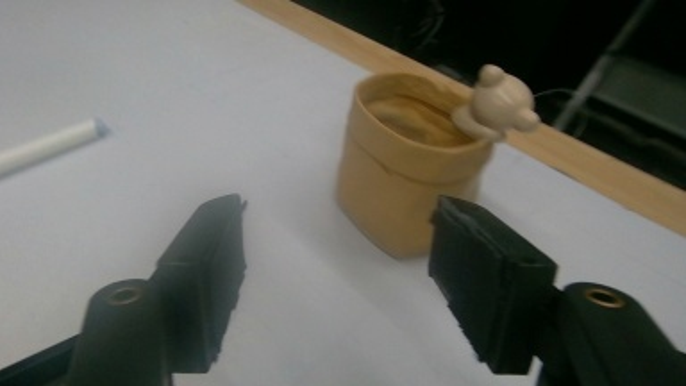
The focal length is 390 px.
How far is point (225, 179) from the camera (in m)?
0.258
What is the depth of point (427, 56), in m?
1.652
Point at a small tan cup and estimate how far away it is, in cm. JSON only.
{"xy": [413, 161], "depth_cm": 18.1}
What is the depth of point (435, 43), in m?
1.610
